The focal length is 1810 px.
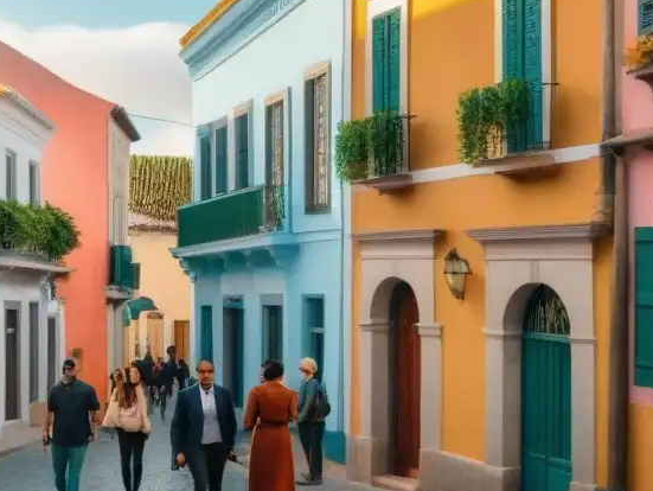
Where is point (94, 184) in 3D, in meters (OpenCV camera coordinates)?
(-6.11, -1.60, 47.81)

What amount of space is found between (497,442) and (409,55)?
17.0ft

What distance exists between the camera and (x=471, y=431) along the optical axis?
63.8 feet

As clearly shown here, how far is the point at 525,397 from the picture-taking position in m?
18.4

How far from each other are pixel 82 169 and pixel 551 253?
31908 mm

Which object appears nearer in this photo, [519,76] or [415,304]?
[519,76]

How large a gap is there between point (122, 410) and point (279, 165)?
9.70m

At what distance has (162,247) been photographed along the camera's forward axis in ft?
241

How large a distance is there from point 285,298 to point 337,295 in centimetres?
337

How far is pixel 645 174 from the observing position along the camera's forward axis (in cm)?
1526

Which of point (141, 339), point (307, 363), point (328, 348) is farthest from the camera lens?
point (141, 339)

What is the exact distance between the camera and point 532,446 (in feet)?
59.5

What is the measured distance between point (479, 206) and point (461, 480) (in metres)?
2.95

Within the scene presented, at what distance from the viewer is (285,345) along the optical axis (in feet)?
95.3

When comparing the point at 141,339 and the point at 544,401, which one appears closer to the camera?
the point at 544,401

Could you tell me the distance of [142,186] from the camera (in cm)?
7601

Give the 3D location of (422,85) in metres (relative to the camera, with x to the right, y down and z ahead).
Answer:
(1.10, -1.82, 20.85)

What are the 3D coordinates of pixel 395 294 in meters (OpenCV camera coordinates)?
(0.86, 0.61, 22.59)

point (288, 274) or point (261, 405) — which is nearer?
point (261, 405)

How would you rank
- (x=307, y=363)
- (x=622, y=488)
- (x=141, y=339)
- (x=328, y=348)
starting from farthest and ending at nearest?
(x=141, y=339) > (x=328, y=348) > (x=307, y=363) > (x=622, y=488)

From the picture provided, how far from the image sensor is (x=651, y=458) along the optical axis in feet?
49.7

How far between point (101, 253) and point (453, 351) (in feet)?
96.7

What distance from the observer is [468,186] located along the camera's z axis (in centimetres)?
1950
